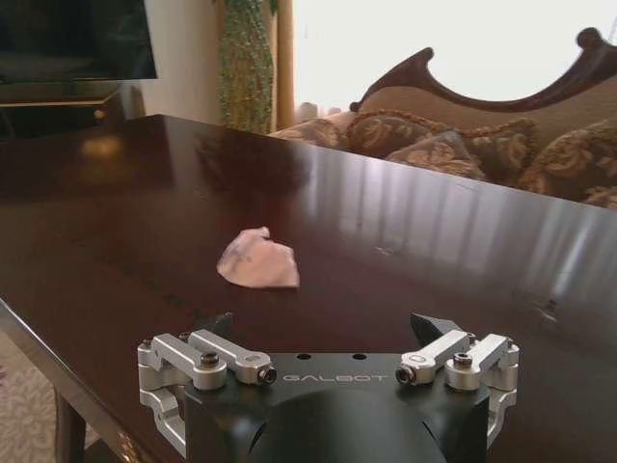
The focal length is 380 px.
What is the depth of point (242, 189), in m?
0.434
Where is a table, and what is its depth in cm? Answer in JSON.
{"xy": [454, 241], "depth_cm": 33.2}
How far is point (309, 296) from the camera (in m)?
0.267
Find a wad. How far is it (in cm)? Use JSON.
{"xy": [257, 263], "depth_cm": 27.5}
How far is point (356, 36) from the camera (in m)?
2.297
